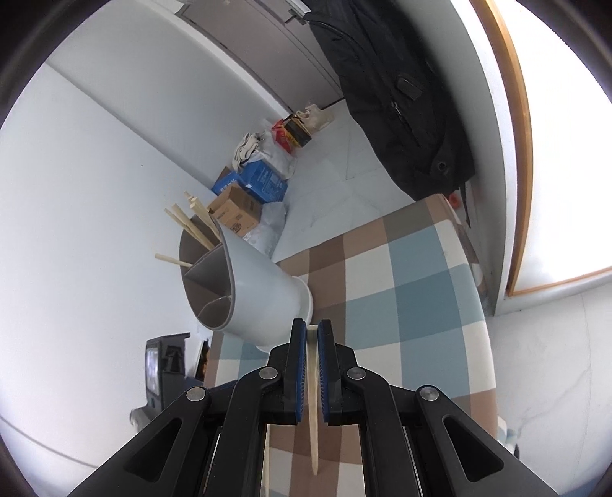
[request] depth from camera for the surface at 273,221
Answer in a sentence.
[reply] The surface at 273,221 lies at roughly 1244 millimetres from the camera.
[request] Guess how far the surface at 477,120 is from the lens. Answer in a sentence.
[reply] The surface at 477,120 has a depth from the camera of 177 millimetres.
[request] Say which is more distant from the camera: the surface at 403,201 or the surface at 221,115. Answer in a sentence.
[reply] Between the surface at 403,201 and the surface at 221,115, the more distant from the lens is the surface at 221,115.
